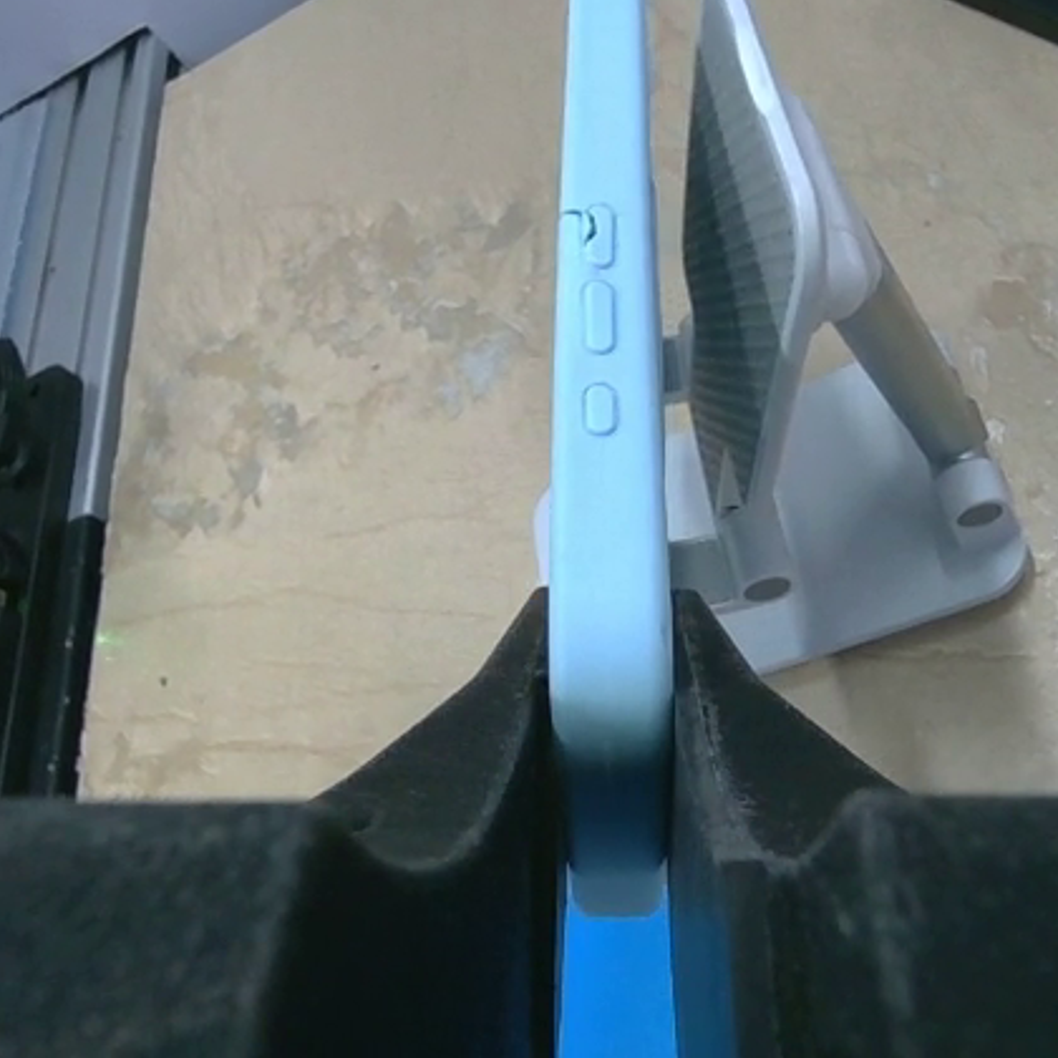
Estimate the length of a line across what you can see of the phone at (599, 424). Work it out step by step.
Real size ≈ 1.2 cm
Edges: (552, 424), (663, 424)
Apparent size = 663 - 552 = 111 px
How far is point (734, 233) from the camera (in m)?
0.159
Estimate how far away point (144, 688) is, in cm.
33.0
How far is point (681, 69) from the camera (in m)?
0.342
